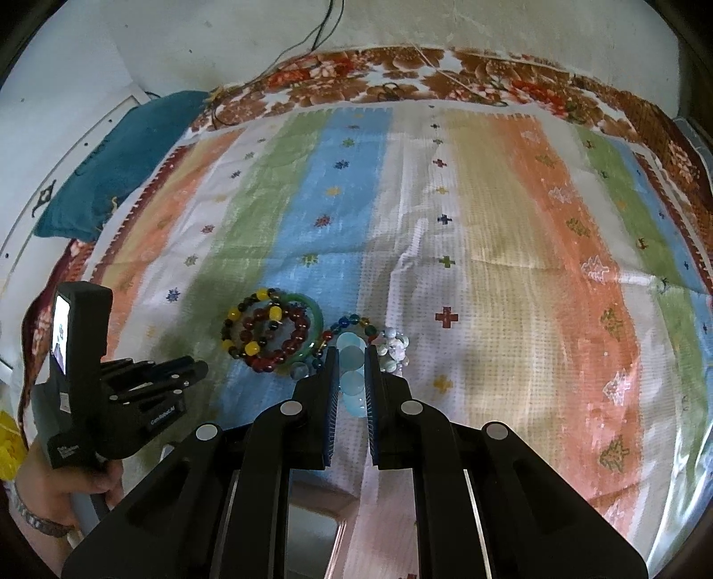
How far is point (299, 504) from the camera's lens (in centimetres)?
12.1

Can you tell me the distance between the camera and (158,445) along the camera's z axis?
19.7cm

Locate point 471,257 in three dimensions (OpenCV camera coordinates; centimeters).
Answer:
(11.5, -3.3, 25.3)

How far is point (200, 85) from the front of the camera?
673mm

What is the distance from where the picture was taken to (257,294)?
0.898 feet

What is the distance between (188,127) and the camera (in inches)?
24.49

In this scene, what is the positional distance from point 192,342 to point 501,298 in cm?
32.3

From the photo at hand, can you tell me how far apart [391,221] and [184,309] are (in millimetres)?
270

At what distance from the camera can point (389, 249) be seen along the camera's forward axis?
0.28 meters

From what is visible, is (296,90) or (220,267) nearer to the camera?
(220,267)

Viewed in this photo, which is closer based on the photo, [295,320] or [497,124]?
[295,320]

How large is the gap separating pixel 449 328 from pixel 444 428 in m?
0.17

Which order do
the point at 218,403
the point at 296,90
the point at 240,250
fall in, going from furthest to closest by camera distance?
the point at 296,90 → the point at 240,250 → the point at 218,403

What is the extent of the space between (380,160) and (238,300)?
271 mm

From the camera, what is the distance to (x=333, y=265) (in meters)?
0.28

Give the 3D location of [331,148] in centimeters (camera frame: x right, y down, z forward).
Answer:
(-4.0, -23.2, 40.2)

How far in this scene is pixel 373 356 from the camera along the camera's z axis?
0.11 m

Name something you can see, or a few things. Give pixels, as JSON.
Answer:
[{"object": "teal cushion", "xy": [112, 165]}]
